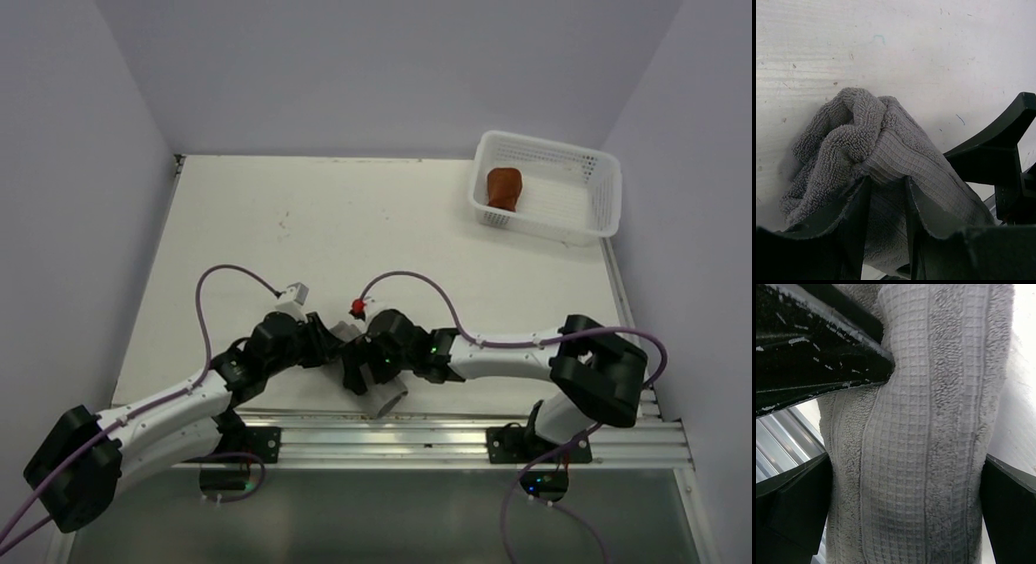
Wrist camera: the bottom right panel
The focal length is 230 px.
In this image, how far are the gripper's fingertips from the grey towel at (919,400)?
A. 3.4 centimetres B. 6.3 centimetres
B

